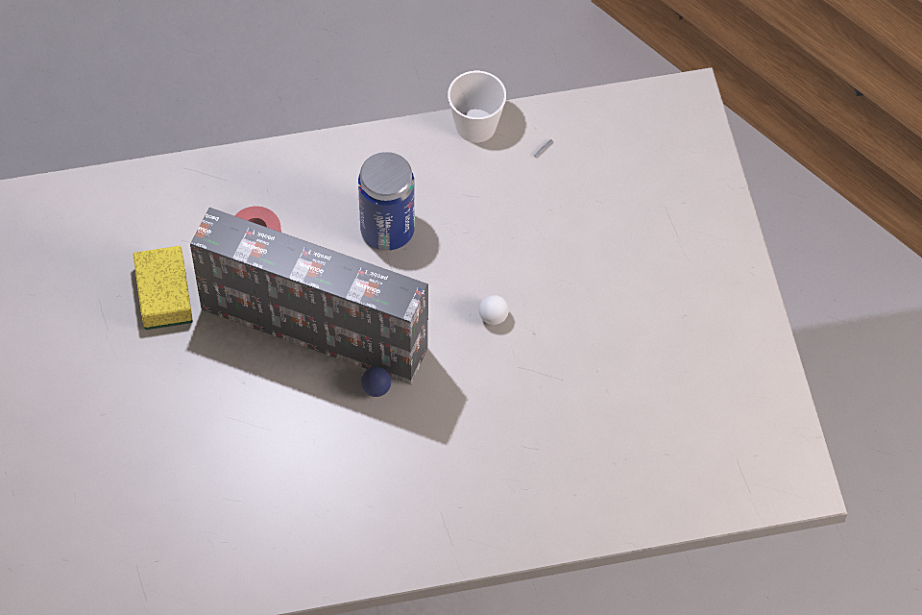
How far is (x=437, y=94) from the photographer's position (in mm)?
4363

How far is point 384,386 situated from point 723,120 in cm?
64.4

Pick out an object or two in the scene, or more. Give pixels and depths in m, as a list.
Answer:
- cup [476, 105]: 3.271 m
- ball [494, 309]: 3.084 m

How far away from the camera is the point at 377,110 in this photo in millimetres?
4343

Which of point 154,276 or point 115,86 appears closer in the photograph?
point 154,276

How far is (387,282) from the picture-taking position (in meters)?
2.945

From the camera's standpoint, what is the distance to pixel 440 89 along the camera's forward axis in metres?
4.368

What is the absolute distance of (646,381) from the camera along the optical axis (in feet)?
10.095

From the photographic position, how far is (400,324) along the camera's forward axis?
2.934 meters

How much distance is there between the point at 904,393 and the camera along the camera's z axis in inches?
160.31

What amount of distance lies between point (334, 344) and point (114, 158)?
4.454 ft

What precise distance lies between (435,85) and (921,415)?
1.092 meters

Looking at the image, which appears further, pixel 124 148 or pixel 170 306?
pixel 124 148

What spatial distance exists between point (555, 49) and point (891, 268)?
76.2 centimetres

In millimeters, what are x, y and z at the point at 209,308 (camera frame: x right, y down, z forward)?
(-335, 2, 3108)

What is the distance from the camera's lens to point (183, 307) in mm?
3078

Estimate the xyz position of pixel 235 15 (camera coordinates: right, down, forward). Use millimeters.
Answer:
(-430, -556, 4444)
